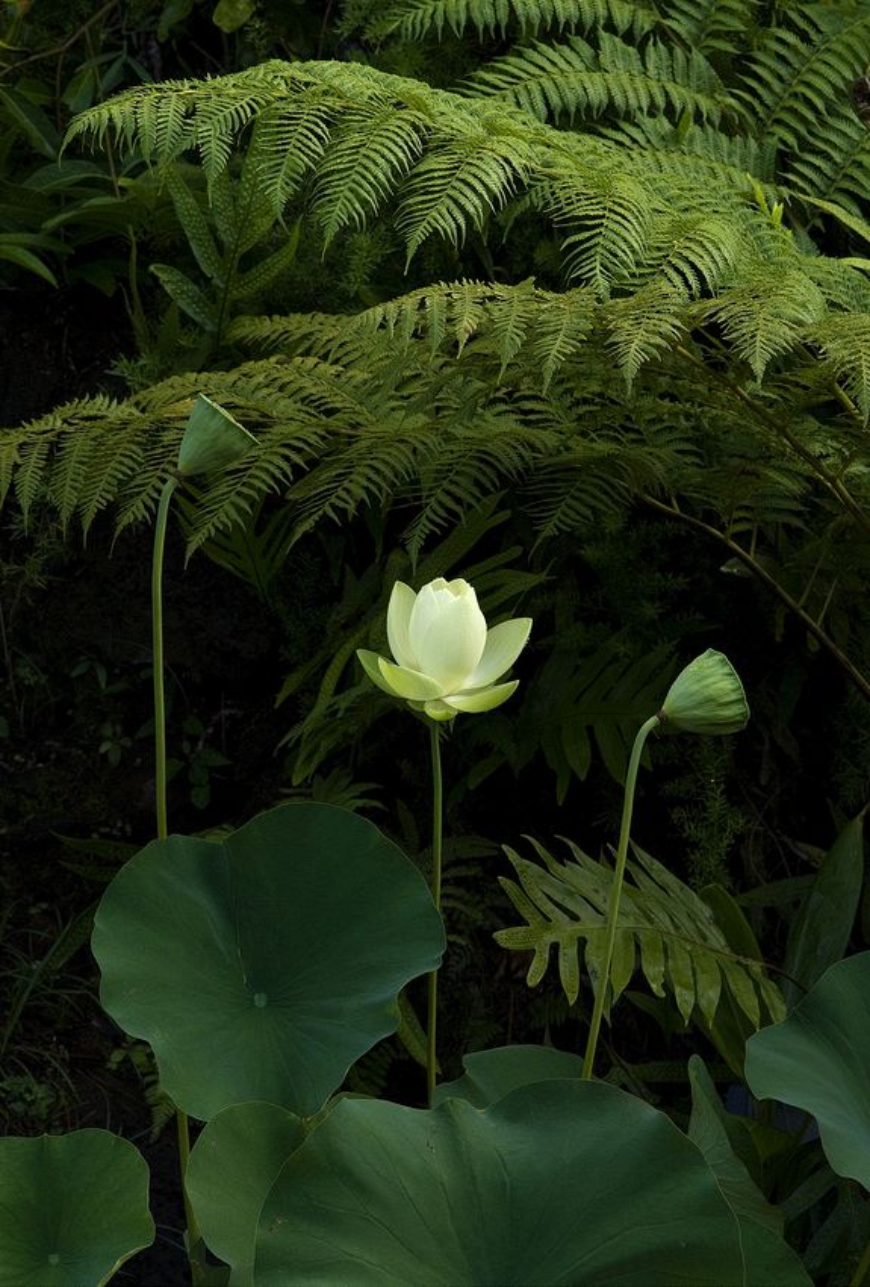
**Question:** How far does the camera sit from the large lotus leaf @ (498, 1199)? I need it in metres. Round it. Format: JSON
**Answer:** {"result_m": 1.6}

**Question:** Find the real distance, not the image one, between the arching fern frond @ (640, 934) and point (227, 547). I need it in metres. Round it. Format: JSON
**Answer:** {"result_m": 1.1}

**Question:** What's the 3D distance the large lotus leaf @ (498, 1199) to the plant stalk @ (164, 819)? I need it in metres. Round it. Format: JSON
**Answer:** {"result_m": 0.5}

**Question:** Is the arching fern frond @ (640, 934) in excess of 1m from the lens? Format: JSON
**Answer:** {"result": true}

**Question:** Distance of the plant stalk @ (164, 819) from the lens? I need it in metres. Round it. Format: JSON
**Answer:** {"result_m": 1.9}

